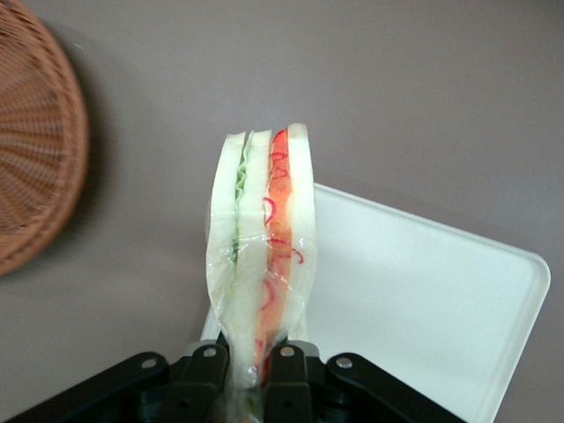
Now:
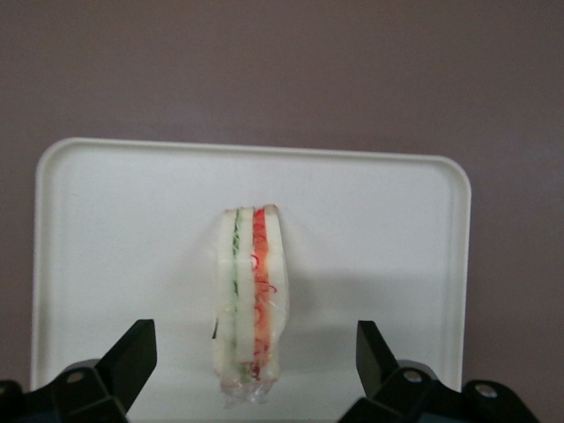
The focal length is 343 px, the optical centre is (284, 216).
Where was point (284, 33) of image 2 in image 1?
[453, 131]
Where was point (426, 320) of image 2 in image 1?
[484, 366]
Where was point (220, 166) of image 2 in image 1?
[376, 219]
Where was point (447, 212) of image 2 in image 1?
[525, 295]
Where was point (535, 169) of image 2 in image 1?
out of view
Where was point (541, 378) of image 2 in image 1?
out of view
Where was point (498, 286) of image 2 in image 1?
[543, 357]
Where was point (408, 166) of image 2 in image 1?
[509, 255]
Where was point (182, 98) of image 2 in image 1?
[364, 160]
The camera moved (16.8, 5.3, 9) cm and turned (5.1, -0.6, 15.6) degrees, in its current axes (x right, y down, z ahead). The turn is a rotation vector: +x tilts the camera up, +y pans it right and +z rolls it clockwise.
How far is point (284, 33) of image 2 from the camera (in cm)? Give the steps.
In image 1: (453, 131)
Lens distortion: small
With the camera's turn undone = (453, 131) rotated by (-5.1, 0.6, -15.6) degrees = (429, 120)
Parallax in x = 429 - 284 = 145 px
Pixels from centre = 429 - 284 = 145 px
Depth = (focal length × move right - pixels from centre × move ahead) / parallax = (343 × 16.8 - 145 × 9) / 145 = (5762.4 - 1305) / 145 = 4457.4 / 145 = 30.7 cm
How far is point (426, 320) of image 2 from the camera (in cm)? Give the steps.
In image 1: (484, 366)
Lens distortion: small
With the camera's turn undone = (484, 366) rotated by (-5.1, 0.6, -15.6) degrees = (535, 341)
Parallax in x = 535 - 426 = 109 px
Pixels from centre = 535 - 284 = 251 px
Depth = (focal length × move right - pixels from centre × move ahead) / parallax = (343 × 16.8 - 251 × 9) / 109 = (5762.4 - 2259) / 109 = 3503.4 / 109 = 32.1 cm
